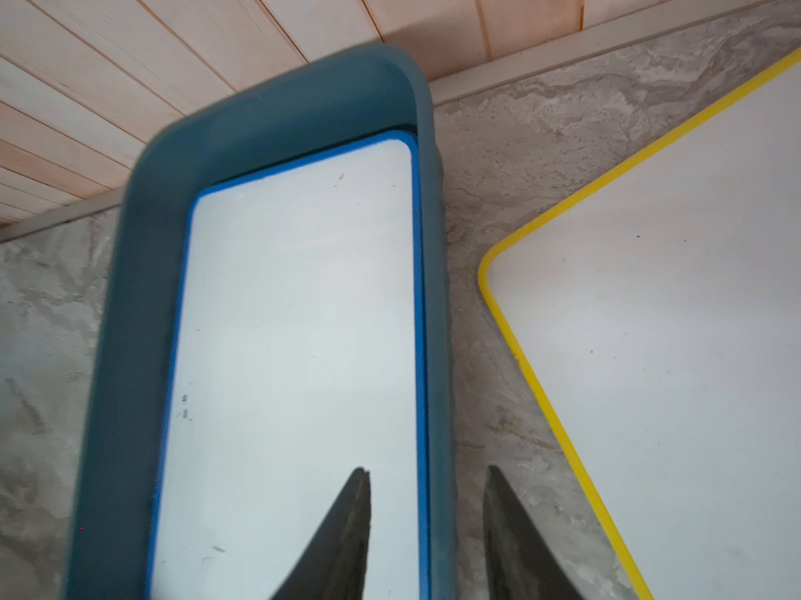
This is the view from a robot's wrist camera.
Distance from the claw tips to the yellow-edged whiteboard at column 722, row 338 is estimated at 16.1 centimeters.
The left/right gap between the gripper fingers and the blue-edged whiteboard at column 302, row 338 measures 7.4 centimeters to the left.
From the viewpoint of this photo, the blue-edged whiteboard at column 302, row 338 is 19.1 centimeters away.
